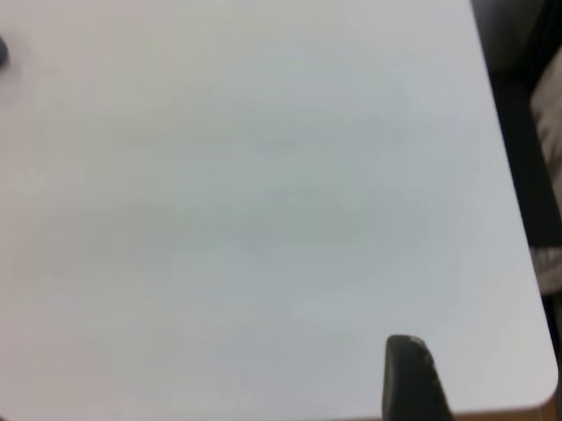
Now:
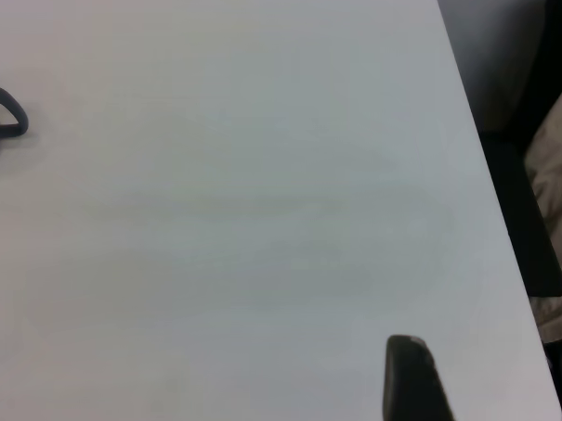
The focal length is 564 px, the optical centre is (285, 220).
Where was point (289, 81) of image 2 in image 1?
[289, 12]
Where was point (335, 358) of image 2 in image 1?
[330, 309]
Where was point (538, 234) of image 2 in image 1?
[540, 181]
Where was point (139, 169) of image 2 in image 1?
[128, 106]
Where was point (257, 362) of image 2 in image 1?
[250, 311]
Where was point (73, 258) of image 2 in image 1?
[60, 200]
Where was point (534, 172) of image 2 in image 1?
[540, 114]
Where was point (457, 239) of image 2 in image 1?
[460, 189]
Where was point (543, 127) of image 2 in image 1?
[554, 68]
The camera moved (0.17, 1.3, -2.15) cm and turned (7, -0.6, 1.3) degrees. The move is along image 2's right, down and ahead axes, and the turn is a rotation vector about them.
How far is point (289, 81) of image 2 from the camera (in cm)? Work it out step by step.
Same point in image 1: (289, 12)
Lens distortion: small
Without the rotation = (289, 12) rotated by (-7, 0.6, -1.3) degrees = (291, 87)
Parallax in y = 87 - 81 = 6 px, too small to triangulate
Depth ≈ 62.7 cm
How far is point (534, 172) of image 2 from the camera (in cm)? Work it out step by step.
Same point in image 1: (540, 114)
Lens distortion: small
Without the rotation = (540, 114) rotated by (-7, 0.6, -1.3) degrees = (541, 178)
Parallax in x = 541 - 534 = 7 px, too small to triangulate
Depth ≈ 79.9 cm
